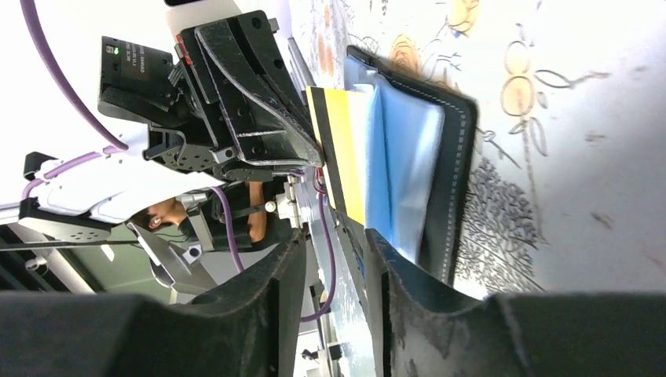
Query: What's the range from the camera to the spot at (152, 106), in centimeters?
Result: 29.5 cm
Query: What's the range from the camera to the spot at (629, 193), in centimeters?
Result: 6.8 cm
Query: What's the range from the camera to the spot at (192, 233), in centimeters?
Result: 95.5 cm
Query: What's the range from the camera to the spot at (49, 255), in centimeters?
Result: 273.3 cm
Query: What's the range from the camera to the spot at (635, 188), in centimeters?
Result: 6.6 cm
